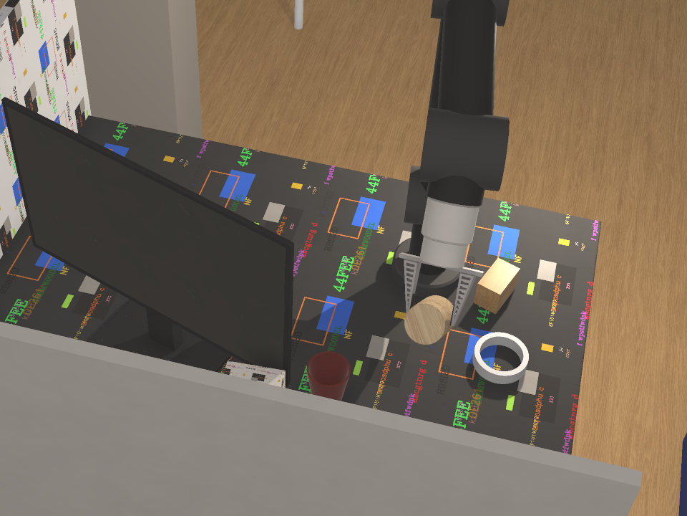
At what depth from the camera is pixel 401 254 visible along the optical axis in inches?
62.95

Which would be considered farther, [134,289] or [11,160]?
[11,160]

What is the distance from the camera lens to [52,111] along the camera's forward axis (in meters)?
2.200

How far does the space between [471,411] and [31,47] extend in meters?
1.009

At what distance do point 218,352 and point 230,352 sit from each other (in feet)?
0.436

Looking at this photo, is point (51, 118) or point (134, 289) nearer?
point (134, 289)

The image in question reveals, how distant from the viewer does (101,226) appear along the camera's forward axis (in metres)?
1.824

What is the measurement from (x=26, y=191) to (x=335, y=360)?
0.583 m

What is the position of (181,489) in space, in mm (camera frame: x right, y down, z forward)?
(-210, 299, 1478)

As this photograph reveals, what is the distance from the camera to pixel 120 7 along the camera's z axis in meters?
2.764

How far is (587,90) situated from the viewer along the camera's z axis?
11.730ft

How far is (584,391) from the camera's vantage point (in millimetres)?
2792

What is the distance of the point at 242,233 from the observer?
5.315 ft

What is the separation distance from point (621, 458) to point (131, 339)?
1.267m

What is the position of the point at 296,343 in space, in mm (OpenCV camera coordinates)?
(-83, 151, 2012)

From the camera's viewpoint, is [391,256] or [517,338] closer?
[517,338]

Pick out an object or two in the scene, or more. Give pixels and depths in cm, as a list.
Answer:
- block [497, 285]: 205.5 cm
- cylinder [429, 319]: 157.0 cm

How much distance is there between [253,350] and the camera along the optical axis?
1.805 metres
